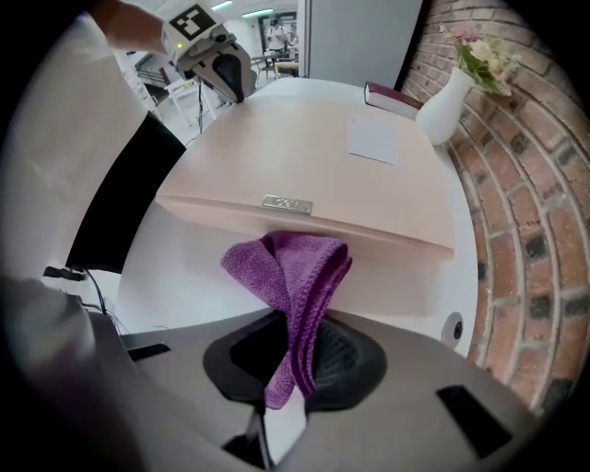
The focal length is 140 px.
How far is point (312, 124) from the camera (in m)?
0.13
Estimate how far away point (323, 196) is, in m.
0.10
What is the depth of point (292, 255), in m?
0.11
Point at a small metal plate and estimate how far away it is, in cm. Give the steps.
Location: (304, 206)
Endpoints: (263, 200), (311, 208)
Span in the image = √((311 − 263)² + (208 − 200)²) = 49 px
Real span ≈ 3.7 cm
Depth = focal length × real span ÷ span in the image = 140 × 3.7 ÷ 49 = 10.6 cm
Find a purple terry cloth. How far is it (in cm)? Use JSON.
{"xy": [293, 271], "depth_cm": 9.8}
